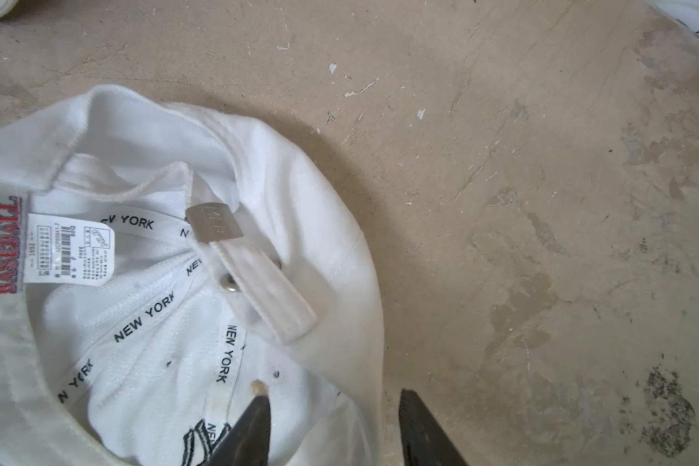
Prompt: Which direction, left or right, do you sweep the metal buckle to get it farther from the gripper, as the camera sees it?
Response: left

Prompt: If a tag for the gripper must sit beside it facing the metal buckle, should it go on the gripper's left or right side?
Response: left

